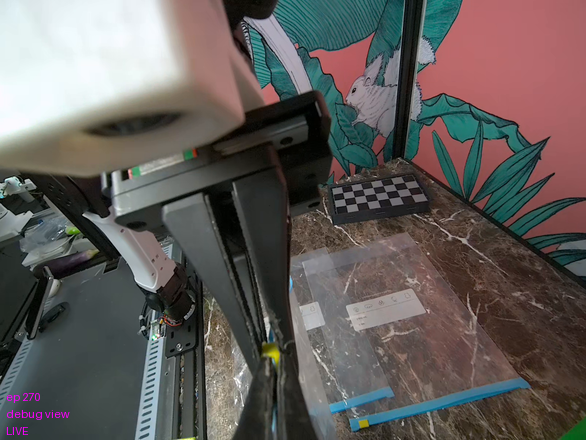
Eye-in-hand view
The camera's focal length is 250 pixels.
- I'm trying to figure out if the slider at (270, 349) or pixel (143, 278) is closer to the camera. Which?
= slider at (270, 349)
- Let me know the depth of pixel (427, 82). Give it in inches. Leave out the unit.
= 27.8
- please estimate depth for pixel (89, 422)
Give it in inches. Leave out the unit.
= 17.1
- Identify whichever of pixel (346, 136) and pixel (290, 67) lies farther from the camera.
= pixel (346, 136)
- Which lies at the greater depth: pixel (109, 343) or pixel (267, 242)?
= pixel (109, 343)
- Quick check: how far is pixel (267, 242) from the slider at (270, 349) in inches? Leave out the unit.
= 1.5
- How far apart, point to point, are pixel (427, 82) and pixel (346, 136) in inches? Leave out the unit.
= 9.3
